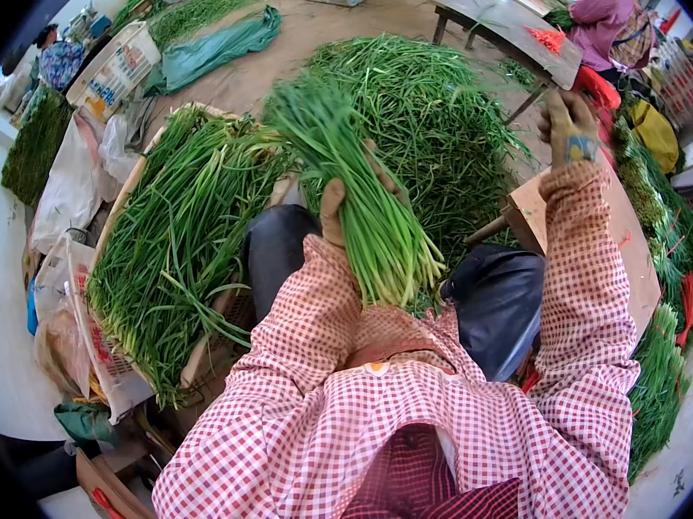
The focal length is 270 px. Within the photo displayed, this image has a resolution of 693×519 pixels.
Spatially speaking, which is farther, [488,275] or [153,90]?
[153,90]

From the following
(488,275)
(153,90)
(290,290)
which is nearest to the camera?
(290,290)

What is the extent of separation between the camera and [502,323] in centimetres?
38.9

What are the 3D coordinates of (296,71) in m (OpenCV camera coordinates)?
(-0.236, -0.837, 0.959)

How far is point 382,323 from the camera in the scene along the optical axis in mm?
423

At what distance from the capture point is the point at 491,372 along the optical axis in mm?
369

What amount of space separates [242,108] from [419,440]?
49.13 inches

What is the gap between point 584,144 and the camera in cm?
17.7

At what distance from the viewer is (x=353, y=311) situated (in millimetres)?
363

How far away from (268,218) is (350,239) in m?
0.171

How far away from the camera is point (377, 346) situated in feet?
1.169

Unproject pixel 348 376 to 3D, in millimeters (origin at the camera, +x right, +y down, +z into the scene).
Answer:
(1, 125, 264)

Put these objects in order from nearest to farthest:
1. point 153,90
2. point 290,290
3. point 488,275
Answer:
1. point 290,290
2. point 488,275
3. point 153,90

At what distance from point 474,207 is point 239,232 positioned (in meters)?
0.764

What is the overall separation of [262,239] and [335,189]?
170 mm

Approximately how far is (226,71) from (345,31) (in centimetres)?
68.2

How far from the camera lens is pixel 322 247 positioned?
0.339 metres

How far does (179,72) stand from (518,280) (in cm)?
176.7

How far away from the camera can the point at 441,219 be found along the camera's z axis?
0.803m

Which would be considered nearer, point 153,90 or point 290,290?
point 290,290

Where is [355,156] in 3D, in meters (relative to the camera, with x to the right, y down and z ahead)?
(0.009, -0.117, 0.287)

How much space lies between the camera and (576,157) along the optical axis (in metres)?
0.185
